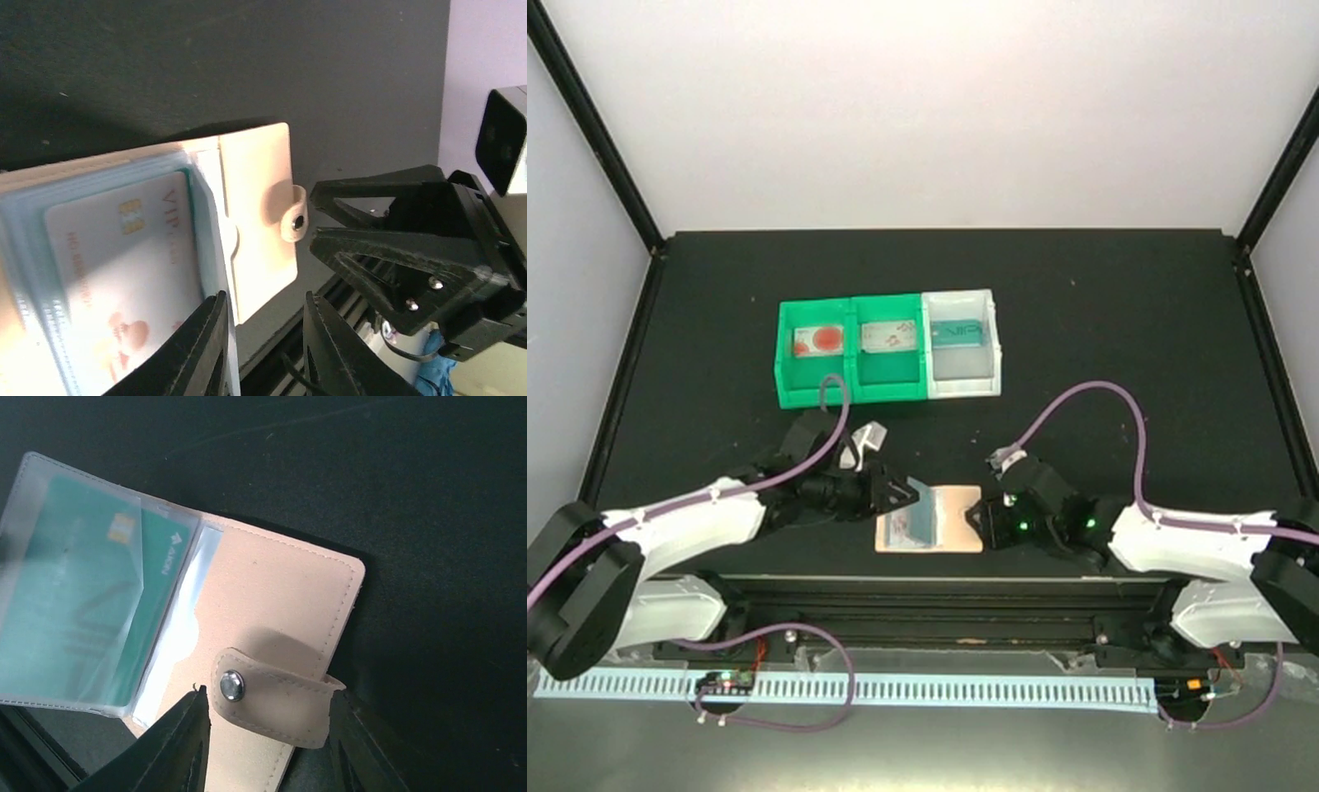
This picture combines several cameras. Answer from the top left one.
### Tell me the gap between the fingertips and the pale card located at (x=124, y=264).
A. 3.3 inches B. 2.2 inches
B.

